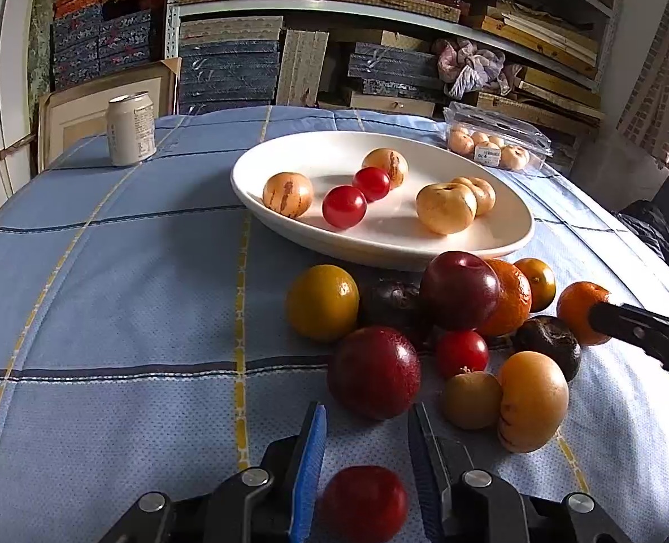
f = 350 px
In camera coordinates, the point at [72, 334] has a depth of 16.5cm.
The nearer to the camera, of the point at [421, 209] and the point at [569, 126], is the point at [421, 209].
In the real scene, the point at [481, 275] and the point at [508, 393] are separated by 5.5cm, point to point.
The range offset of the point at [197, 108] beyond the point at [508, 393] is 109.2cm.
